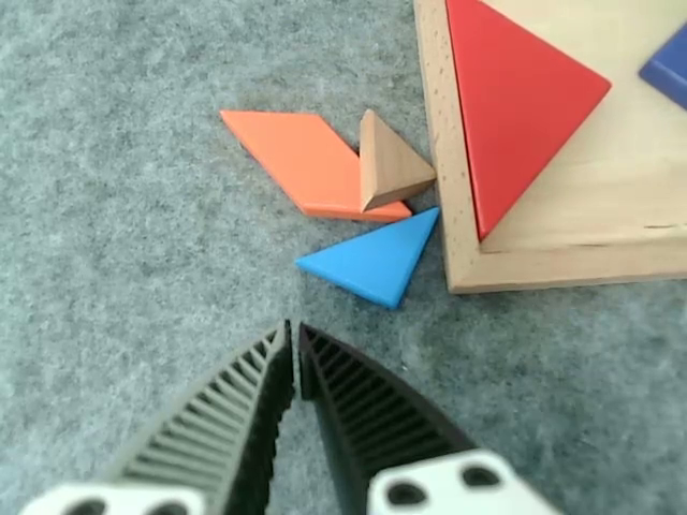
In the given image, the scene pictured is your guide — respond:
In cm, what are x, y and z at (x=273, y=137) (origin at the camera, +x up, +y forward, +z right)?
(4.1, 16.2, -2.3)

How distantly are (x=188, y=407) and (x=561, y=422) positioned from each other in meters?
0.105

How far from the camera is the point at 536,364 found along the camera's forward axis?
0.475ft

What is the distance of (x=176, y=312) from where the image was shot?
15.9 centimetres

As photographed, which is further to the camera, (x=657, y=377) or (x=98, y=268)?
(x=98, y=268)

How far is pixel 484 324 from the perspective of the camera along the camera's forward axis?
0.489 feet

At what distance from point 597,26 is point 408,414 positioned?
157 mm

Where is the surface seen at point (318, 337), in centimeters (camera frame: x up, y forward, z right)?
(-1.9, 12.0, -0.6)

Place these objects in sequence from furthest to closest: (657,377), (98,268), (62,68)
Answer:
(62,68)
(98,268)
(657,377)

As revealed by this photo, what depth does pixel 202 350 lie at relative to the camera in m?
0.155

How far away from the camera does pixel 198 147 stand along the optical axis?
0.570 feet

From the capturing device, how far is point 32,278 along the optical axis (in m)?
0.167

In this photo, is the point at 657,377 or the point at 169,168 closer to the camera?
the point at 657,377

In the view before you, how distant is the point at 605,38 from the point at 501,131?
5.9 cm

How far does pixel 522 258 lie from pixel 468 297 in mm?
20

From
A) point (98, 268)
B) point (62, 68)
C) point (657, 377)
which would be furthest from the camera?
point (62, 68)

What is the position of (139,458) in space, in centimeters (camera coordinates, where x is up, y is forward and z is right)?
(-3.4, 8.3, -3.4)

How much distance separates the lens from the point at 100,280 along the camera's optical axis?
164mm

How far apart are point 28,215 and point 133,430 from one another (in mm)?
86

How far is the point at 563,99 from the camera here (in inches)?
5.97

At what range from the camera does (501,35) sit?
0.523 ft
